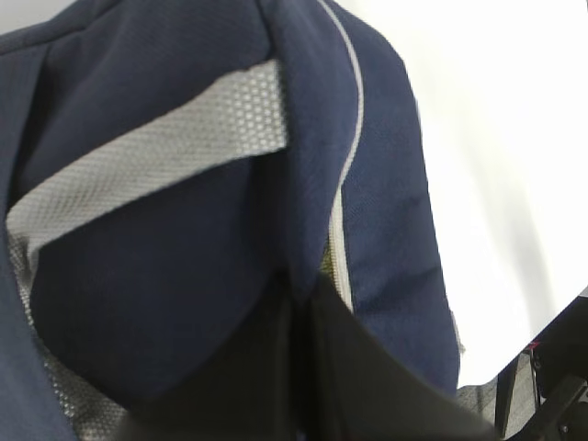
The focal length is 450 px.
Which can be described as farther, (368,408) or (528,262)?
(528,262)

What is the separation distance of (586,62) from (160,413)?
779mm

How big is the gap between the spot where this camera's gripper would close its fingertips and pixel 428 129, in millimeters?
407

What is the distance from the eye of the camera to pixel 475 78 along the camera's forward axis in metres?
0.526

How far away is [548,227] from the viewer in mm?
590

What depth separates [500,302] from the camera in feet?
1.757

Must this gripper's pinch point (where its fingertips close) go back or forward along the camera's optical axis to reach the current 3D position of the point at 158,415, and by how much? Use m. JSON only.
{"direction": "back", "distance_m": 0.064}

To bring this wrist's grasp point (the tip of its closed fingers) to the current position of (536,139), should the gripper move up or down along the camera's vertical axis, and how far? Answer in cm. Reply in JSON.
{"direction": "up", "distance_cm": 11.7}

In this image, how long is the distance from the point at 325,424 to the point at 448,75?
50.2 centimetres

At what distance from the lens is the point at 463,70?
20.35 inches

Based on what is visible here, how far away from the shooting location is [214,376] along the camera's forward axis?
2.73 inches

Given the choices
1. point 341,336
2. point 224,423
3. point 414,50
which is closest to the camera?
point 224,423

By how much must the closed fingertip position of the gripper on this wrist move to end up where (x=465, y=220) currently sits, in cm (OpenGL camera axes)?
(19.1, 1.5, -39.0)

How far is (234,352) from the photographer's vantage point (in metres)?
0.078

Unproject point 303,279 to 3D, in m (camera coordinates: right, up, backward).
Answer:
(0.002, -0.018, -0.110)

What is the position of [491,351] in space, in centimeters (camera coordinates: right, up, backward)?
(22.8, -16.8, -52.5)

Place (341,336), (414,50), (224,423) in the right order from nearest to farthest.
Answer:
(224,423) < (341,336) < (414,50)

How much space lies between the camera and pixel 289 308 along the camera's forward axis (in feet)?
0.323

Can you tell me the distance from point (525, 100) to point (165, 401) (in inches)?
24.37

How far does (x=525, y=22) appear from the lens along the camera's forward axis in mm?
583

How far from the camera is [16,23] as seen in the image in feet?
0.919

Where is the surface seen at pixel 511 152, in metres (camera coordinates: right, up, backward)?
(0.265, 0.064, -0.556)

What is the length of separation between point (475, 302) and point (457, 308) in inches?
1.23

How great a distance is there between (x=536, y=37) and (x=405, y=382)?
2.131 feet

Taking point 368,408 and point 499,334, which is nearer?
point 368,408

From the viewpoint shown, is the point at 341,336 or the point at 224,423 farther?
the point at 341,336

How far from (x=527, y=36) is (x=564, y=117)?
125 millimetres
